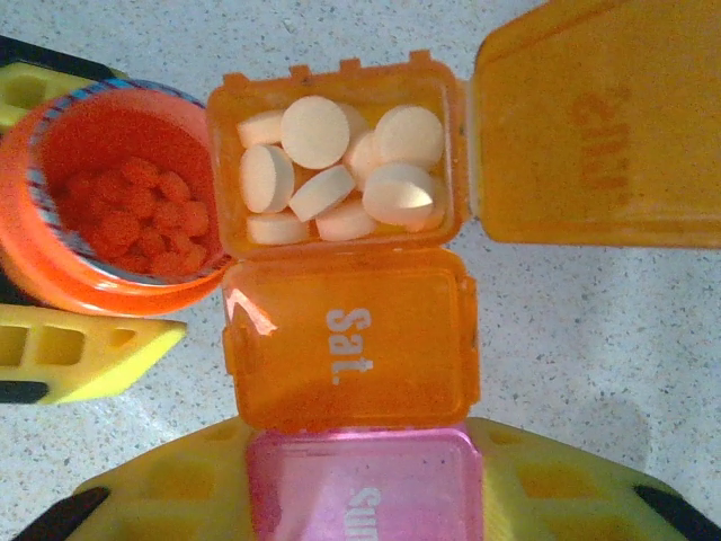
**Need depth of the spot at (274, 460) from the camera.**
Approx. 0.074 metres

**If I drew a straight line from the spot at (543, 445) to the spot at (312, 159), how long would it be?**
Approx. 0.061 metres

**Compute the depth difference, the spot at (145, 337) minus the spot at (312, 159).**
Approx. 0.058 metres

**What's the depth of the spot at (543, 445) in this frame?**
Approx. 0.075 metres

